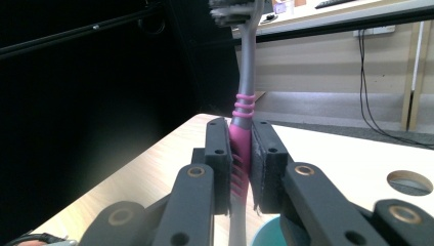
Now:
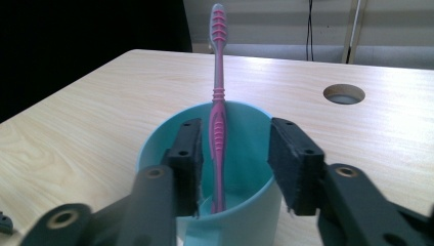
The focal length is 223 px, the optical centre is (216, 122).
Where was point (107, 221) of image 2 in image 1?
on the gripper
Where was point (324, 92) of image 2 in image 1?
[388, 177]
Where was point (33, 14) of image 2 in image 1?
[118, 77]
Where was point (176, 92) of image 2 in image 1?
hidden
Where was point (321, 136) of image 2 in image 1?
hidden
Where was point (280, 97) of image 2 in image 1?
[342, 180]
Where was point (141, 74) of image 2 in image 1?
hidden
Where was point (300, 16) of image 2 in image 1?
[352, 67]
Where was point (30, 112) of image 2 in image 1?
[122, 170]
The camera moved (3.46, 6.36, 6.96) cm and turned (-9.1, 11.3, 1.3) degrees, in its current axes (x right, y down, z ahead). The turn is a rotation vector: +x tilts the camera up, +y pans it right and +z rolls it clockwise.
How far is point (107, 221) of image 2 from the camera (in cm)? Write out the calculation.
In image 1: it moves with the camera, so can't triangulate
Depth by eye ≈ 6.2 cm
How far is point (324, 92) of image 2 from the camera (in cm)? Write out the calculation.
In image 1: (388, 177)
Lens distortion: small
Corrected for the turn = (388, 177) rotated by (9.1, -11.3, -1.3) degrees = (324, 133)
Disparity in y = 133 − 92 = 41 px
Pixels from centre = 133 − 122 = 11 px
Depth = (focal length × move down − pixels from centre × move ahead) ÷ disparity = (223 × 6.36 − 11 × 6.96) ÷ 41 = (1418.28 − 76.56) ÷ 41 = 1341.72 ÷ 41 = 32.7 cm
